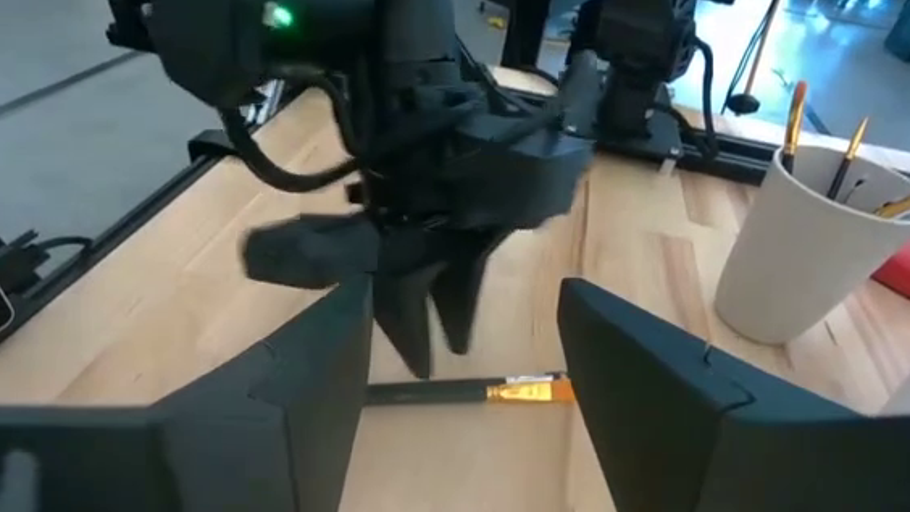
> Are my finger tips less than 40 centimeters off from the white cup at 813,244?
yes
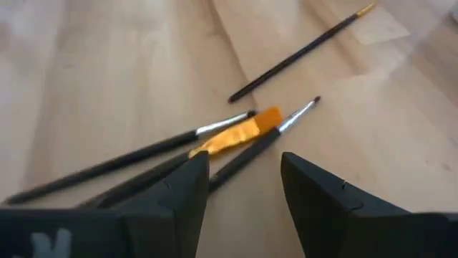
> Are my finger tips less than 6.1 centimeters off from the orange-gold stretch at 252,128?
yes
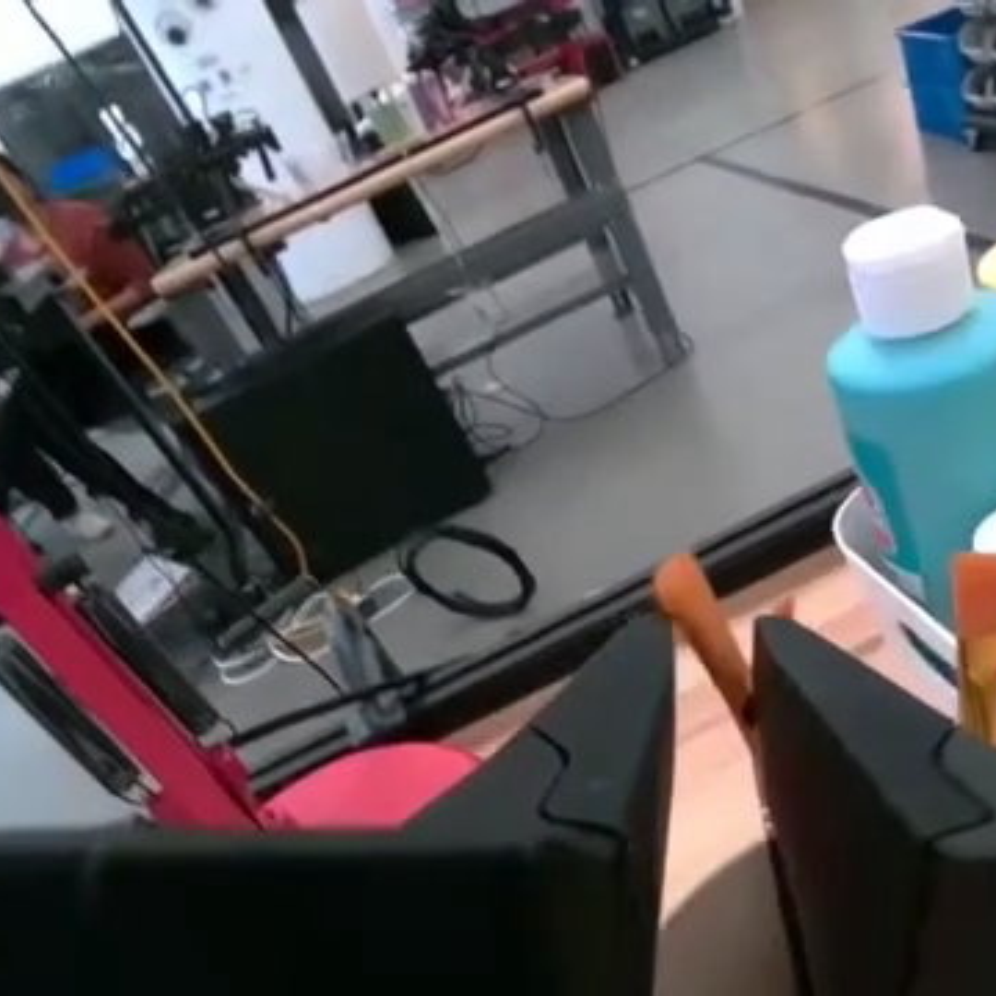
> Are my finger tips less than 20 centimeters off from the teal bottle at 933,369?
yes
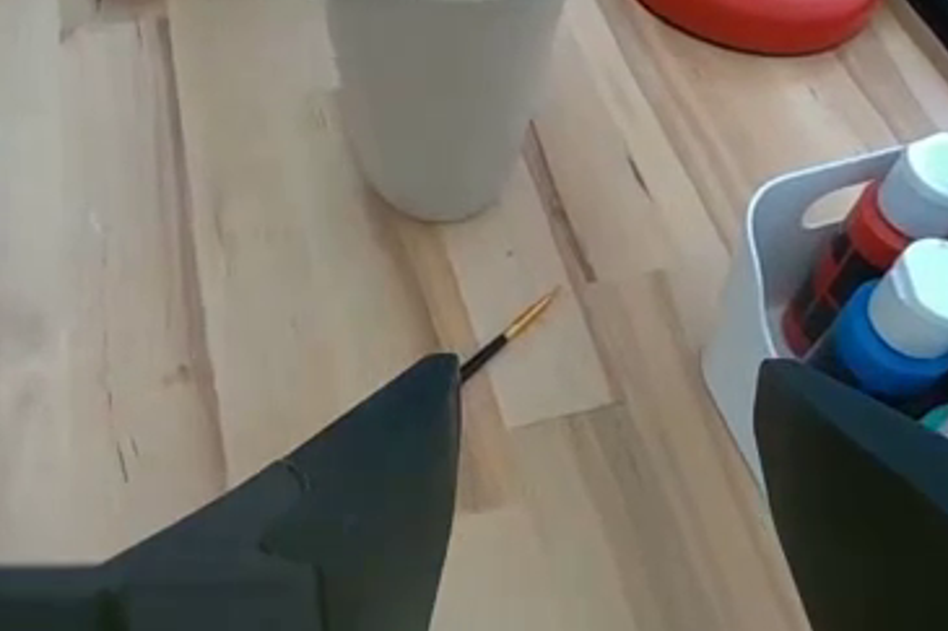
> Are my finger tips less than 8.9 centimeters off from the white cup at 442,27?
no
